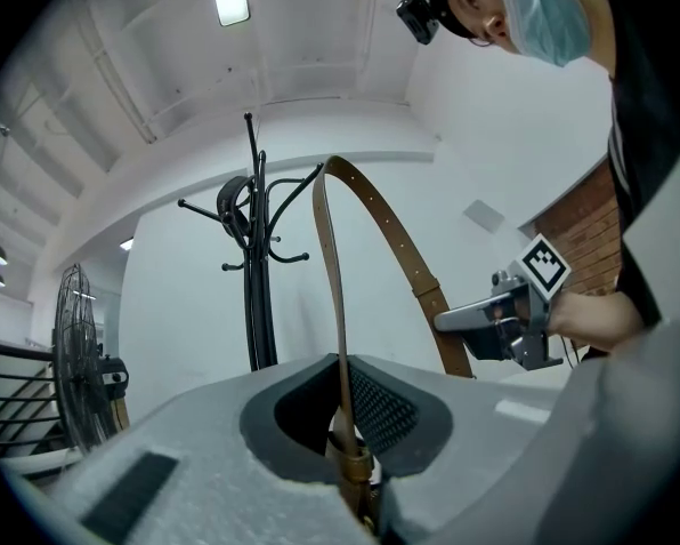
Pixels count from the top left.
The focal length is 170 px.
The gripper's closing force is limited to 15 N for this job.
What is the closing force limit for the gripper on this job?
The gripper's closing force is limited to 15 N.
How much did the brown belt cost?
I can't tell the belt's price from a photo.
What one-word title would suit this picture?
Belt
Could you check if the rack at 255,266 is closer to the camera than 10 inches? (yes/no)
no
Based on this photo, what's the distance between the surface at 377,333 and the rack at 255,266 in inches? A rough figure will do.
approximately 21 inches
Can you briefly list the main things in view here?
Belt, coat stand, fan, gripper, masked person, railing
